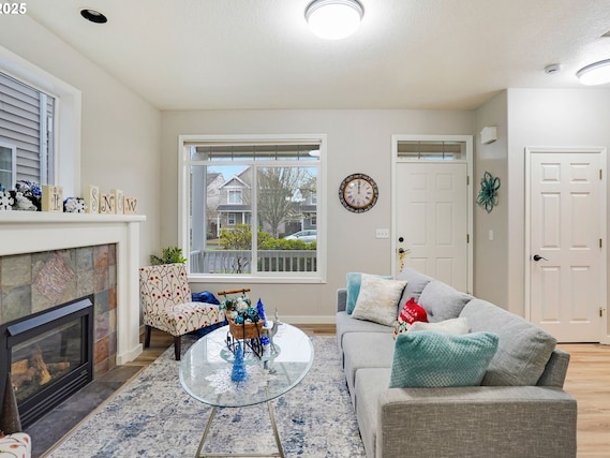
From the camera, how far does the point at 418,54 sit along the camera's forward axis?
2712mm

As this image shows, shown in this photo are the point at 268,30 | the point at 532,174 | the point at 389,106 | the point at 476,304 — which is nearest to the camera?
the point at 476,304

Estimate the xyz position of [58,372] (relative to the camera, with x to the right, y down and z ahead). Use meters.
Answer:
(-1.71, 1.00, 2.41)

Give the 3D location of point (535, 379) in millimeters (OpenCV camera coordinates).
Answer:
(965, 628, 1354)

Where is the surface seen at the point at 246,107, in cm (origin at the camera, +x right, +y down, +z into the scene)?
(-71, -146, 408)

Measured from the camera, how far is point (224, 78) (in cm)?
328

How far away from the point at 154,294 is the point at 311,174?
2.23m

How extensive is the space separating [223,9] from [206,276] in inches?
118

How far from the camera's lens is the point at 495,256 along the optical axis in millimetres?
3604

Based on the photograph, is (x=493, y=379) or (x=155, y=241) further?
(x=155, y=241)

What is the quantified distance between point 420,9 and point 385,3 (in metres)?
0.25

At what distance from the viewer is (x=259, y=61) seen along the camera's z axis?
9.54 feet

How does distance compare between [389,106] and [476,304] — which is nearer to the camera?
[476,304]

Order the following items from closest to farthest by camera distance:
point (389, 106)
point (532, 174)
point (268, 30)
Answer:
1. point (268, 30)
2. point (532, 174)
3. point (389, 106)

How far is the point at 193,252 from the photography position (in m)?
4.40

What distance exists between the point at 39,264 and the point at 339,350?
89.2 inches

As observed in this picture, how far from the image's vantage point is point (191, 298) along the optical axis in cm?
376

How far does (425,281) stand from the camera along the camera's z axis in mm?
2663

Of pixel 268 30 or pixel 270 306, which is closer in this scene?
pixel 268 30

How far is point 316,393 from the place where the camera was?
2412 millimetres

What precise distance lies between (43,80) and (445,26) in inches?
115

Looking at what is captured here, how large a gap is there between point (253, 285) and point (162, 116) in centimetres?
241

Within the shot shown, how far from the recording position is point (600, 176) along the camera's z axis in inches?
131
